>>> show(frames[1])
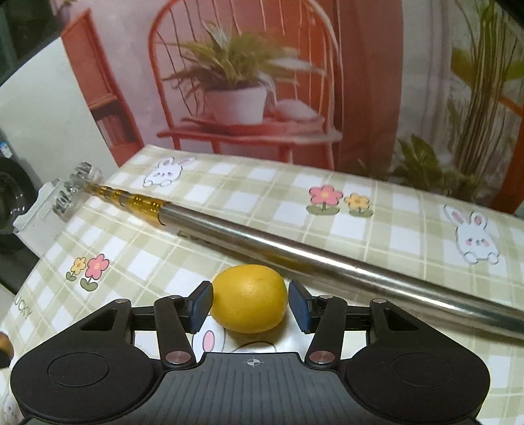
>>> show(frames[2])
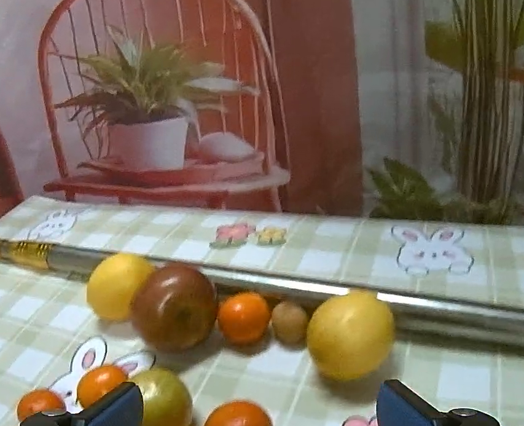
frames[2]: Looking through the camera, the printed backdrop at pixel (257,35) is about 23.6 inches away.
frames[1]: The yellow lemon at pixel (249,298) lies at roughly 6.4 inches from the camera.
